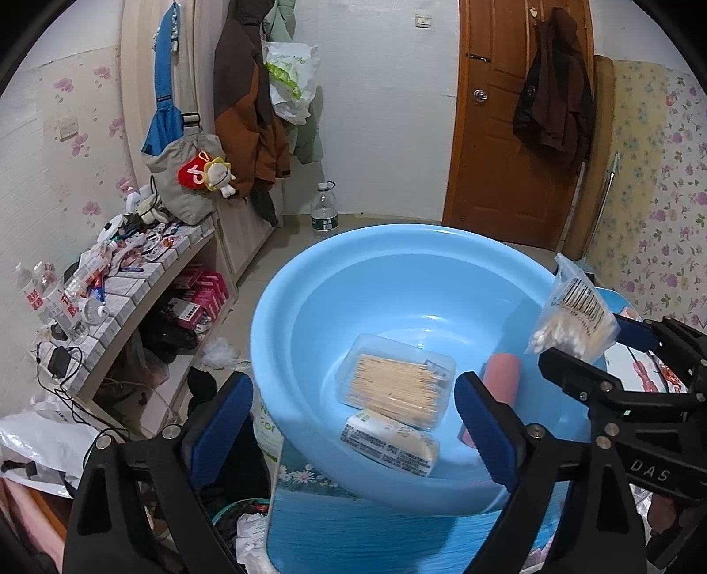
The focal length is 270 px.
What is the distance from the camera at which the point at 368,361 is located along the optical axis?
0.801 feet

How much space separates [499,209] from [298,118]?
1270 mm

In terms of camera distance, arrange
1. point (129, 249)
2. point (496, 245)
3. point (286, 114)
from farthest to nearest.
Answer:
point (286, 114) → point (129, 249) → point (496, 245)

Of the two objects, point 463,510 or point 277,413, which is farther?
point 277,413

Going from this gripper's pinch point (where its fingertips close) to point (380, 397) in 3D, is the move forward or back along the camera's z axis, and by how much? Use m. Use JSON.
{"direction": "forward", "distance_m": 0.083}

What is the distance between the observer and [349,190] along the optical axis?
1527mm

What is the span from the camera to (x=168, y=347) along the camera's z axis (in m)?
0.800

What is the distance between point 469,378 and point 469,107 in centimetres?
155.6

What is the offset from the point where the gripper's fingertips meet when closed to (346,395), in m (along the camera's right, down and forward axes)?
(-0.005, 0.046, 0.089)

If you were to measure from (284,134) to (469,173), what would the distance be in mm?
1045

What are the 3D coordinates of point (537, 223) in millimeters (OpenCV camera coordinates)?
(1227, -503, 1450)

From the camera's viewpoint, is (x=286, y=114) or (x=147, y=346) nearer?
(x=147, y=346)

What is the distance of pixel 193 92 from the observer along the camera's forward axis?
57.6cm

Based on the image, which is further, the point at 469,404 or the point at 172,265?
the point at 172,265

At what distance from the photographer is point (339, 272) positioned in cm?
24.9

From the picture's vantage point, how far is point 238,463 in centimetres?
57.3

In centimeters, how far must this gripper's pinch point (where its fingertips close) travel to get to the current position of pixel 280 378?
3.9

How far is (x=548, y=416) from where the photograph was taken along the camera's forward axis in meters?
0.147

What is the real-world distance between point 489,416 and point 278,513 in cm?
16.7

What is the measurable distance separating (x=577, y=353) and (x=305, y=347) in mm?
185

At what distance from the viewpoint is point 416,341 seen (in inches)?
10.69

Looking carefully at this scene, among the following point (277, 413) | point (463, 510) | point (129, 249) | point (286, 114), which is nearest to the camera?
point (463, 510)

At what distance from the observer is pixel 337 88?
1124 millimetres

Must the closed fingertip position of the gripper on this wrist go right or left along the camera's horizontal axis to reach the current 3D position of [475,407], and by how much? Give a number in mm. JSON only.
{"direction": "right", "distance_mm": 46}

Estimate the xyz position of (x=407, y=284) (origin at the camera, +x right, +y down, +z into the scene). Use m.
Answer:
(0.057, -0.016, 0.279)

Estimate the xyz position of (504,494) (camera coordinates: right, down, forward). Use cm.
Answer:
(6.4, 8.2, 7.9)

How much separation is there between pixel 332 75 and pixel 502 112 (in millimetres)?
941
